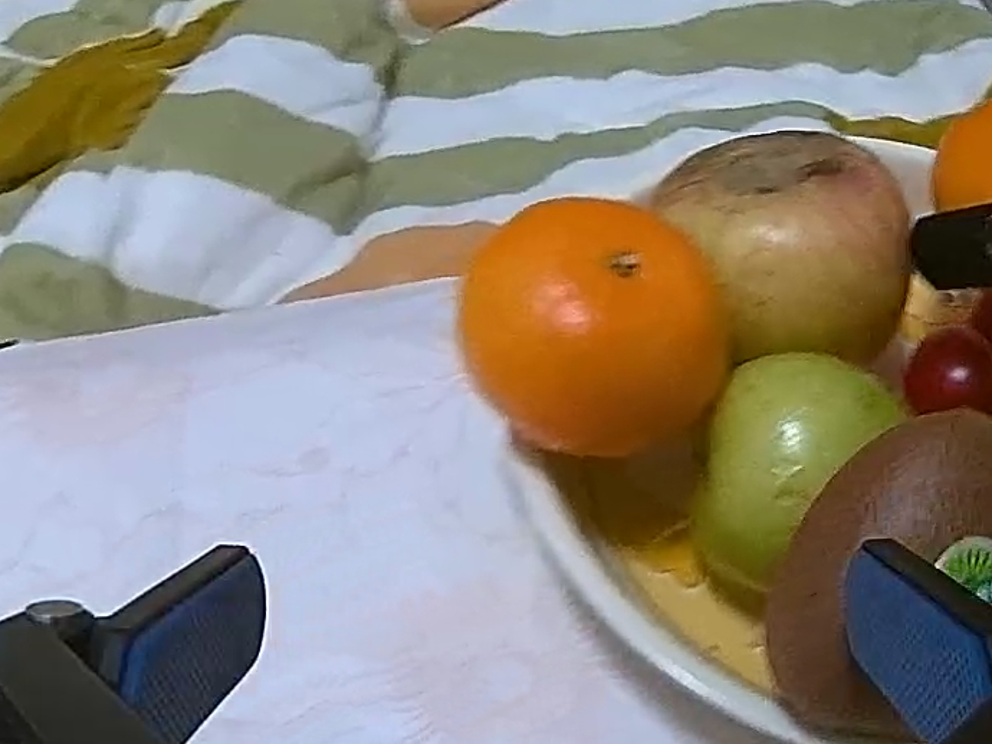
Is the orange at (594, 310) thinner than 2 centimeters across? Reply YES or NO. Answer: NO.
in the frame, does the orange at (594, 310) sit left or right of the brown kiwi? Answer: Left.
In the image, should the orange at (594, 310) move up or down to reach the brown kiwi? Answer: Down.
